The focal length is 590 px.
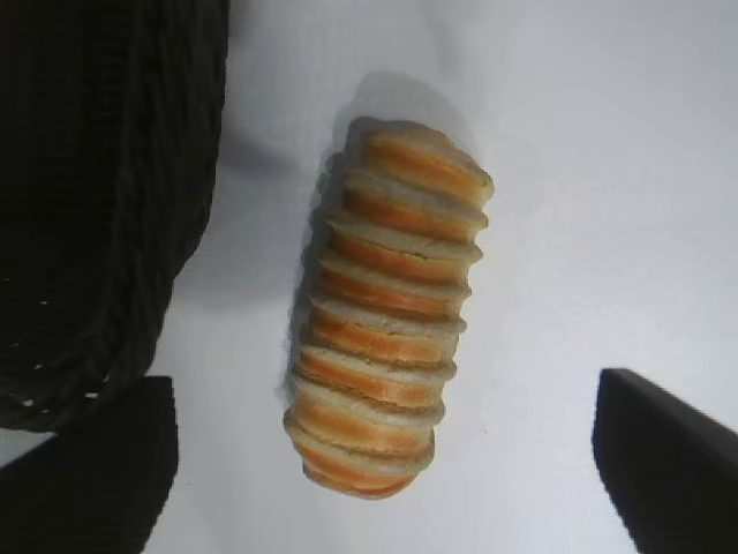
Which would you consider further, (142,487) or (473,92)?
(473,92)

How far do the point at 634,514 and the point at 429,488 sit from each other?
0.141 m

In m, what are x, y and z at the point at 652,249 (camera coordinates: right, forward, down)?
(0.109, 0.233, -0.006)

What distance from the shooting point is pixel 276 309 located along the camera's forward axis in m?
0.242

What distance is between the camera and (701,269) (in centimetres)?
23.2

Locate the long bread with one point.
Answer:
[385, 312]

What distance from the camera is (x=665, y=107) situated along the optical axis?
0.761 ft

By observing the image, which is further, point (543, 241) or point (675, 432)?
point (543, 241)

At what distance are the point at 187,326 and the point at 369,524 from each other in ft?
0.357

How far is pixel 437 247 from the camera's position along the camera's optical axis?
0.206m

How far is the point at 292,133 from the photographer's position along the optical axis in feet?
0.797

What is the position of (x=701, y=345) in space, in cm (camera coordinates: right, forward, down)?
(12.8, 23.2, 3.2)

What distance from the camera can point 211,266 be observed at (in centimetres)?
24.4

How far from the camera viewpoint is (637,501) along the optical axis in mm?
105

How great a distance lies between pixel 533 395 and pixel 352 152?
0.397ft

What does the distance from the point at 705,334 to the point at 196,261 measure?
0.204 m

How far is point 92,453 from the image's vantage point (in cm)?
9.1

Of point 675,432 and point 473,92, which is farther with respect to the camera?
point 473,92
